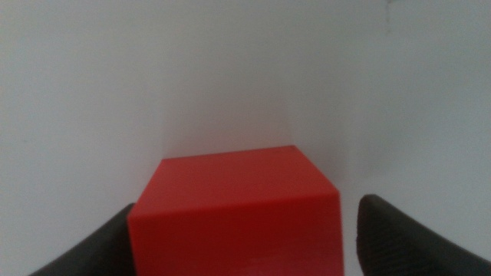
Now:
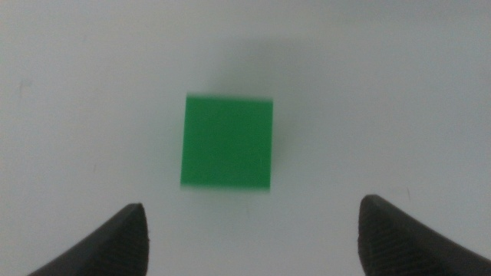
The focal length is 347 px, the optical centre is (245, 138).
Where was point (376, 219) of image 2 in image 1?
on the gripper
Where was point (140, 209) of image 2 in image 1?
on the gripper
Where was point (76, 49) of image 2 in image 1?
out of view
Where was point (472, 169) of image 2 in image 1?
out of view
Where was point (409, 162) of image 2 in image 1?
out of view
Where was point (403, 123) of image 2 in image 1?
out of view
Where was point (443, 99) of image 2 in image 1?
out of view
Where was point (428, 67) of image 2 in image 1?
out of view
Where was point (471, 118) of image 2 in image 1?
out of view
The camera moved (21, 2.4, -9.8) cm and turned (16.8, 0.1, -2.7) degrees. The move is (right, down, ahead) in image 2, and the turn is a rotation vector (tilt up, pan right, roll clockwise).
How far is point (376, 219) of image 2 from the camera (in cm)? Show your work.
In image 1: it moves with the camera, so can't triangulate
Depth ≈ 10.6 cm
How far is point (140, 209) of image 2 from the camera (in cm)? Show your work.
In image 1: it moves with the camera, so can't triangulate
Depth ≈ 11.2 cm
